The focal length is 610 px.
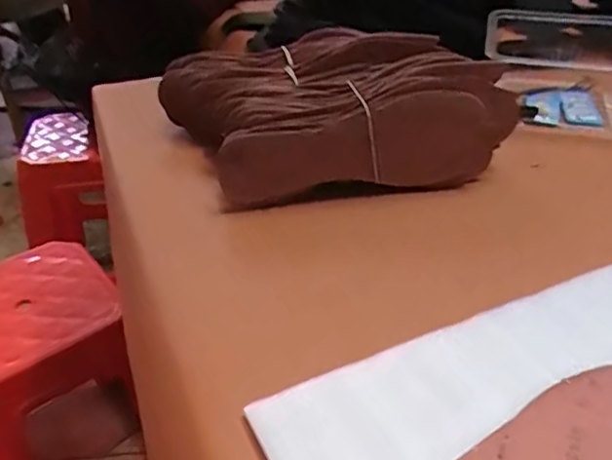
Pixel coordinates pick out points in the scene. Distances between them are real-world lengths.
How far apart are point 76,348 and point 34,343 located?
0.294 ft

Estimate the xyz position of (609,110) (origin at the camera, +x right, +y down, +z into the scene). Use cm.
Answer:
(37.1, -14.6, 75.1)

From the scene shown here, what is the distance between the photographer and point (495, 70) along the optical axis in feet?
1.951

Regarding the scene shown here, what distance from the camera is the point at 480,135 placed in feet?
1.969

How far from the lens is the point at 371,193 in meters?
0.609

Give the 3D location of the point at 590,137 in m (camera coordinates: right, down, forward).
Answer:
(0.324, -0.105, 0.702)

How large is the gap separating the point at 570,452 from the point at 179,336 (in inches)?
13.24

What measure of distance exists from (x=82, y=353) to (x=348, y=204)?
0.583m

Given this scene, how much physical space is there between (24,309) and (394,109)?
81.4 cm

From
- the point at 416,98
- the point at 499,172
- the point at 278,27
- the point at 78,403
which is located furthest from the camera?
the point at 78,403

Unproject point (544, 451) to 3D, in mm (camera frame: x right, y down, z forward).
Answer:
(135, 126, 349)

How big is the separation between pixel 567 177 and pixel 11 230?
236.2 centimetres

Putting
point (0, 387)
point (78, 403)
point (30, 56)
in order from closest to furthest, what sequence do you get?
point (0, 387) → point (78, 403) → point (30, 56)

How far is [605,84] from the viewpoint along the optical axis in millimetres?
810

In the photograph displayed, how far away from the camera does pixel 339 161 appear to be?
0.599m

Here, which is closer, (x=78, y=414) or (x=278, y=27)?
(x=278, y=27)

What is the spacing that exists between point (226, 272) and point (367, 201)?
0.152 metres

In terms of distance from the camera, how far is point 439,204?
1.999 ft

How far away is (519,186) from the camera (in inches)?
25.38

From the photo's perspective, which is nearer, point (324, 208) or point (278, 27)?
point (324, 208)

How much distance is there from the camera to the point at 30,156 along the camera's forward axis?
1.646m

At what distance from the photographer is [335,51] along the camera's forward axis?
69.9cm

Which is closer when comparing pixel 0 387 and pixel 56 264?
pixel 0 387
